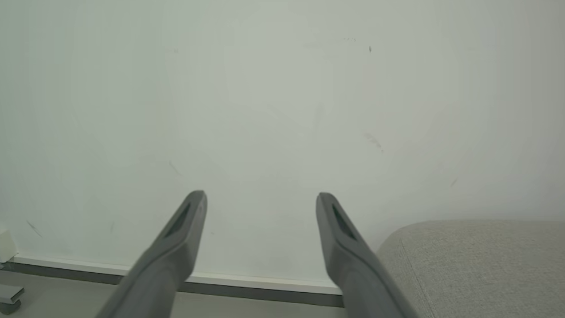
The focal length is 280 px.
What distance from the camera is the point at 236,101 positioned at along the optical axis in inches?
21.58

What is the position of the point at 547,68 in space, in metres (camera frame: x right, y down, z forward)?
(0.431, -0.148, 0.473)

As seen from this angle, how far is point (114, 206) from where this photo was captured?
66.1cm

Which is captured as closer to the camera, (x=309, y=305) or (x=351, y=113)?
(x=351, y=113)

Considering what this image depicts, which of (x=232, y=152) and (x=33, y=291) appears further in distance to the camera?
(x=33, y=291)

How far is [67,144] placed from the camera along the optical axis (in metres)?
0.62

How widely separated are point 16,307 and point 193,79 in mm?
768

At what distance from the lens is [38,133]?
615 mm

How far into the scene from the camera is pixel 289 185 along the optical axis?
1.957 feet

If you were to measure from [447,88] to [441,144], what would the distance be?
10.0 centimetres

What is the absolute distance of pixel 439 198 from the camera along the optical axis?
57.1 cm

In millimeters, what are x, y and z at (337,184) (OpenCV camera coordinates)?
(110, 53, 584)

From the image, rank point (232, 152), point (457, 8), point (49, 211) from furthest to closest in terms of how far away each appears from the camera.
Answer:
point (49, 211)
point (232, 152)
point (457, 8)

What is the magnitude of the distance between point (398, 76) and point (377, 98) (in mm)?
47

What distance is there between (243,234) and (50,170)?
508mm

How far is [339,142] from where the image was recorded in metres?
0.56

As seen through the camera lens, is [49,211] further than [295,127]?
Yes

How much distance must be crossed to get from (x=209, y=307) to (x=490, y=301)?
619mm

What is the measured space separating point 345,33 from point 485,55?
0.23 m

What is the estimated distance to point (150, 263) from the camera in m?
0.07

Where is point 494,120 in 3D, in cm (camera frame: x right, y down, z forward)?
(37.3, -6.7, 51.2)

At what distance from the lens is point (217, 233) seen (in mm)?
658

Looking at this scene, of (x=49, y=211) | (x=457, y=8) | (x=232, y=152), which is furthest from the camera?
(x=49, y=211)
